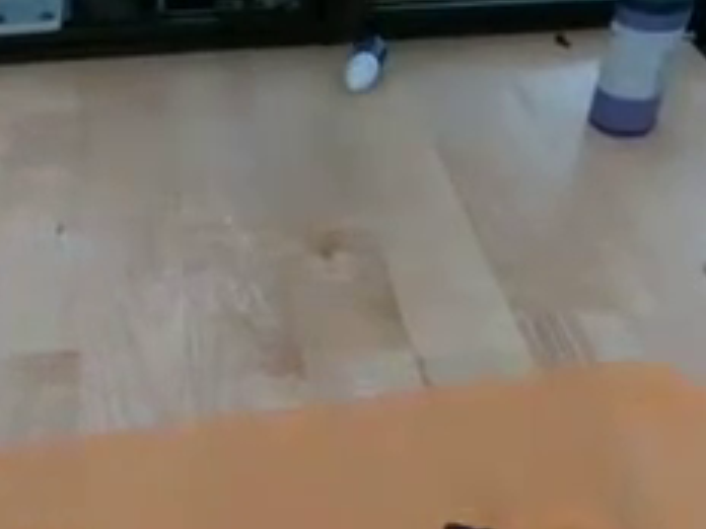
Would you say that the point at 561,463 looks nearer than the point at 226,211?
Yes

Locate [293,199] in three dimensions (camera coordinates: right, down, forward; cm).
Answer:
(-3.2, -3.3, 51.1)

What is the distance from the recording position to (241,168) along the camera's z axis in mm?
530

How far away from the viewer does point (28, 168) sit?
1.704ft

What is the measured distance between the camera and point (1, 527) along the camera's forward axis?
0.287 meters

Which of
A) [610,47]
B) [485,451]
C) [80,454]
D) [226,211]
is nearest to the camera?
[80,454]

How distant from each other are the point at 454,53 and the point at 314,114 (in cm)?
11.5

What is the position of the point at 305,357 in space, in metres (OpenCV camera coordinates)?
(-0.021, 0.039, 0.415)

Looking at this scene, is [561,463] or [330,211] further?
[330,211]

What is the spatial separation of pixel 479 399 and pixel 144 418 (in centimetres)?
13.6

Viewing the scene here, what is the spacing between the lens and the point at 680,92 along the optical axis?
62.3 cm

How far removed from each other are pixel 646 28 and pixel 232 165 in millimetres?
218

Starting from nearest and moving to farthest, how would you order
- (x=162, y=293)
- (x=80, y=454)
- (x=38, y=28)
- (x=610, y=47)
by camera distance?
(x=80, y=454) → (x=162, y=293) → (x=610, y=47) → (x=38, y=28)

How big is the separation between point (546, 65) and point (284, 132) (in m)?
0.176

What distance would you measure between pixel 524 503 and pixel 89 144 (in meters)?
0.318

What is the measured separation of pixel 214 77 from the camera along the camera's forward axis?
24.08 inches

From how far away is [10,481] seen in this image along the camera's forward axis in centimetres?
27.9

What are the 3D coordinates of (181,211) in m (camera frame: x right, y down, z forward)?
(-0.087, -0.027, 0.495)

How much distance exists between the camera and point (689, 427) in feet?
1.037

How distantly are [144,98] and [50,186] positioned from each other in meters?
0.104

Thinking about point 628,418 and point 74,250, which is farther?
point 74,250

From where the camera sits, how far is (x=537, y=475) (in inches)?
13.58

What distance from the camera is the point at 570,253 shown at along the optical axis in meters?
0.486
